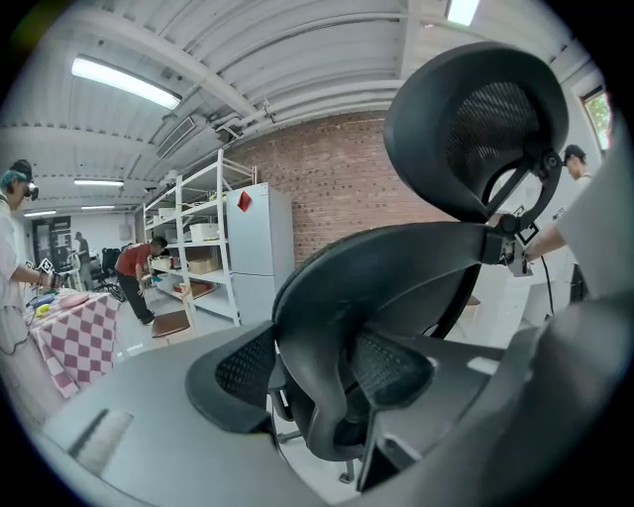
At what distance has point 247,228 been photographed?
1.345 m

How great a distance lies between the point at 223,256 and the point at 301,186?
122.3 centimetres

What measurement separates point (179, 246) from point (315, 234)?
1.944 metres

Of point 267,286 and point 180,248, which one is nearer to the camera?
point 267,286

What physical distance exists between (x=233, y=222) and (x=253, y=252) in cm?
37.1

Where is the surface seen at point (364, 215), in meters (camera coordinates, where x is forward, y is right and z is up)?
(1.603, 0.563, 0.404)

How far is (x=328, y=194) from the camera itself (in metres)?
1.686

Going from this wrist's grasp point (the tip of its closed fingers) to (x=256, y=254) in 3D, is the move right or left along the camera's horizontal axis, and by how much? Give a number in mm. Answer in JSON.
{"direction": "left", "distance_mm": 558}

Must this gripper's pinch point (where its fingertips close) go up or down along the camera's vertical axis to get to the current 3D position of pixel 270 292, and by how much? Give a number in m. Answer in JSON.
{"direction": "down", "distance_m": 0.351}

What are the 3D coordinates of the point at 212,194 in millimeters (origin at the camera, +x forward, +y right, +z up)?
(2133, -1691, 951)

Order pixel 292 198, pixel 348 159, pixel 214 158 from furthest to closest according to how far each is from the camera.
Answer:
pixel 214 158 > pixel 292 198 > pixel 348 159

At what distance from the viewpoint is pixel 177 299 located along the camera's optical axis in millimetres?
2144

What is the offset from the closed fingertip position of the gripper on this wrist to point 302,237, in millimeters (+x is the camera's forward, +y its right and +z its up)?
(1747, -148, 231)

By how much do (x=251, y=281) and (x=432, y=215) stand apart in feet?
6.772

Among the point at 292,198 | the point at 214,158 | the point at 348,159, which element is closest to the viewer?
the point at 348,159

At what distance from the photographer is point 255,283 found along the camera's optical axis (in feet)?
4.674

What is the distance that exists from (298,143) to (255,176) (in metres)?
0.732

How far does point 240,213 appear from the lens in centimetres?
133.8

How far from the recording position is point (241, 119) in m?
1.426

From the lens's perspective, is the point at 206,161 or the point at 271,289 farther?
the point at 206,161

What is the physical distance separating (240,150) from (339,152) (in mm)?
1587

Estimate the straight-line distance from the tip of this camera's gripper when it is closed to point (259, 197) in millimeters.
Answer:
1369

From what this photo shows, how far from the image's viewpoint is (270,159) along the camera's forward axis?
1837 mm

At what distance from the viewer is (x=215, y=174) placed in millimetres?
1521

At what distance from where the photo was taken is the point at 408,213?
1453 mm

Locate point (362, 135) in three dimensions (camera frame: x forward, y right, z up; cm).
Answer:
(145.6, 56.9, 137.3)
